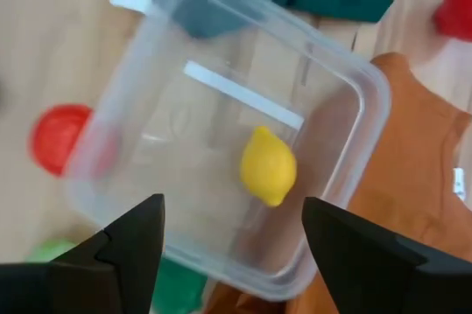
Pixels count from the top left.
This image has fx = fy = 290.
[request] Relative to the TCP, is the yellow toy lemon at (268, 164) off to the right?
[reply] Yes
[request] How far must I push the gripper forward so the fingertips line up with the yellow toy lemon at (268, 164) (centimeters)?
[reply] About 10.7 centimeters
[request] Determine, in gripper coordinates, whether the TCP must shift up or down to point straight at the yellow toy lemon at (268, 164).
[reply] Down
